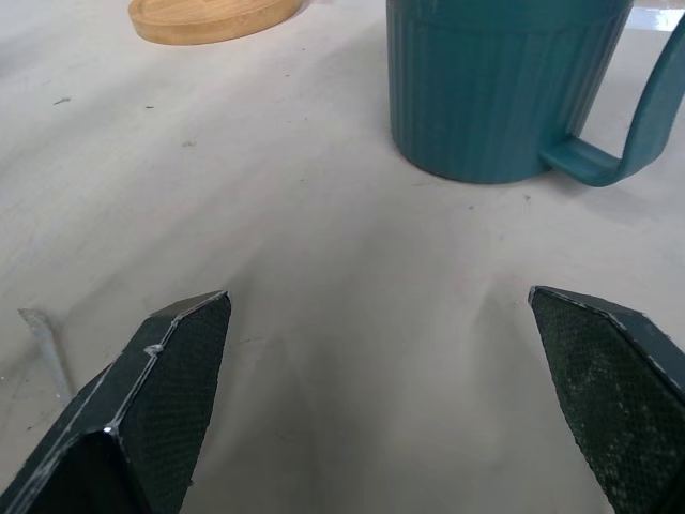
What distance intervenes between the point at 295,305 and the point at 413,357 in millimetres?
36

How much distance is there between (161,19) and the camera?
252 millimetres

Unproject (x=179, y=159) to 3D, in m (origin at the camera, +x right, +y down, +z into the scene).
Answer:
(-0.066, -0.041, 0.177)

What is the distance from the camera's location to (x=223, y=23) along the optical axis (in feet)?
0.81

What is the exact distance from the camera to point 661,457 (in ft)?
0.20

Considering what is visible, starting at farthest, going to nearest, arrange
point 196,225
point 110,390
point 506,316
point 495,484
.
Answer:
point 196,225
point 506,316
point 495,484
point 110,390

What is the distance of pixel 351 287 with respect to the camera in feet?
0.41

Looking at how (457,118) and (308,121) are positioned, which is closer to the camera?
(457,118)

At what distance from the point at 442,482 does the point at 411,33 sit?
12.2 cm

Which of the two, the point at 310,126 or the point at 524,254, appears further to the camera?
the point at 310,126

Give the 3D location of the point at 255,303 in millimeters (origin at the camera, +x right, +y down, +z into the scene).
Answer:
(-24, 14, 123)

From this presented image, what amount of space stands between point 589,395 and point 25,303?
15.6 centimetres

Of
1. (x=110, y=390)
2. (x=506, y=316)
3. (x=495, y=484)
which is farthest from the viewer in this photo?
(x=506, y=316)

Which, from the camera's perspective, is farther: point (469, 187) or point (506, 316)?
point (469, 187)

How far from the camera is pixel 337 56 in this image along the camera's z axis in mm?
225

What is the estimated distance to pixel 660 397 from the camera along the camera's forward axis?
60mm

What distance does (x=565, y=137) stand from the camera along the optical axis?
0.458 ft

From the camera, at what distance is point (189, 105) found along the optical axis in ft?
0.68

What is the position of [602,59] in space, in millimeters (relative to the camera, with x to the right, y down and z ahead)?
(78, -58, 122)

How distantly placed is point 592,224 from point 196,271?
12.7cm

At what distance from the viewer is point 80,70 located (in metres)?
0.25

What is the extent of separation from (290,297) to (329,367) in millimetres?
25

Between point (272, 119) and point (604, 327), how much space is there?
15.8 centimetres
